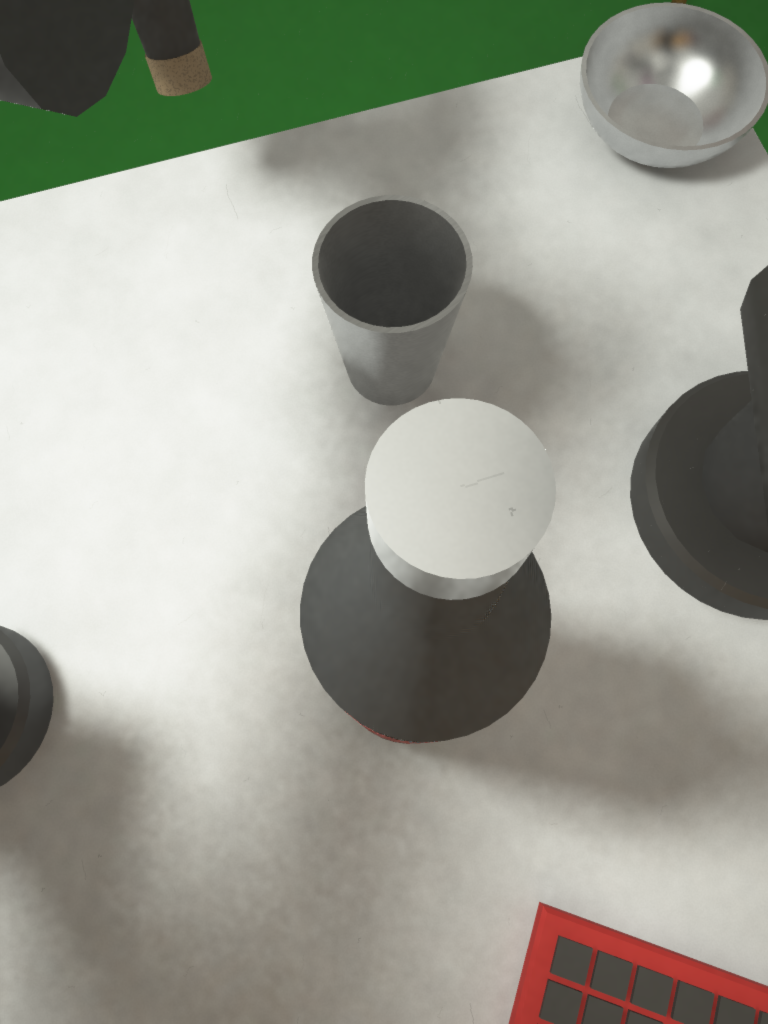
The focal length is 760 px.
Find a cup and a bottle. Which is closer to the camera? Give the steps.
Cup: pixel (392, 286), depth ≈ 43.0 cm
Bottle: pixel (447, 548), depth ≈ 11.6 cm
Depths: 11.6 < 43.0
Closer: bottle
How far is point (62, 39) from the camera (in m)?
0.179
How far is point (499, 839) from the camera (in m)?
0.381
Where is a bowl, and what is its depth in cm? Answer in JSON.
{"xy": [672, 84], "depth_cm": 51.6}
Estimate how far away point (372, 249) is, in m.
0.401
